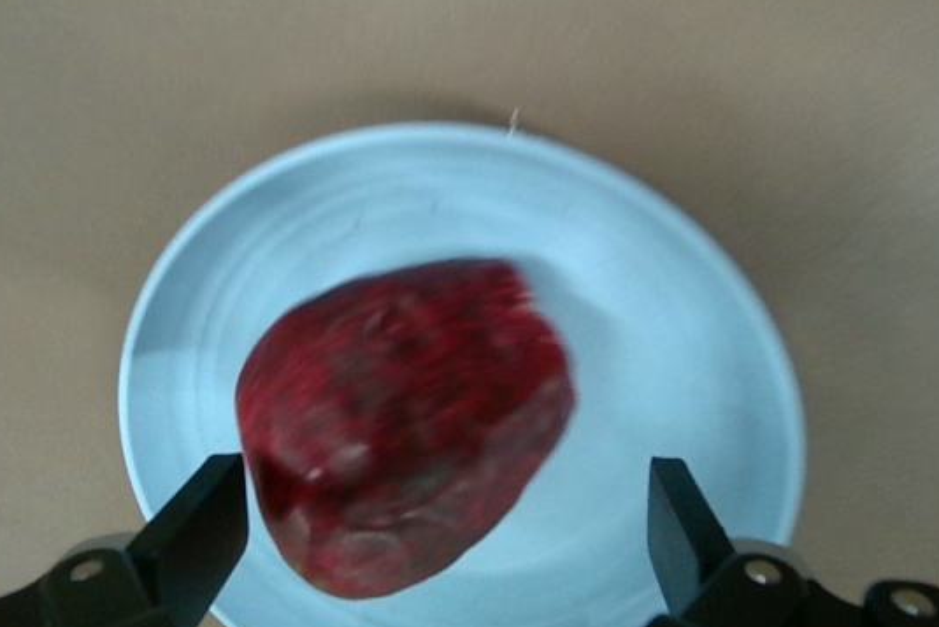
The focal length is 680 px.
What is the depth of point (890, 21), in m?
0.175
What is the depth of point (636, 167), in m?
0.192
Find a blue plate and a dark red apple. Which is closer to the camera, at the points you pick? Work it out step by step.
Blue plate: pixel (678, 353), depth: about 19.6 cm
Dark red apple: pixel (404, 403), depth: about 14.3 cm
Comparison: 14.3 < 19.6
Closer to the camera: dark red apple
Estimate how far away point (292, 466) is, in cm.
13.8
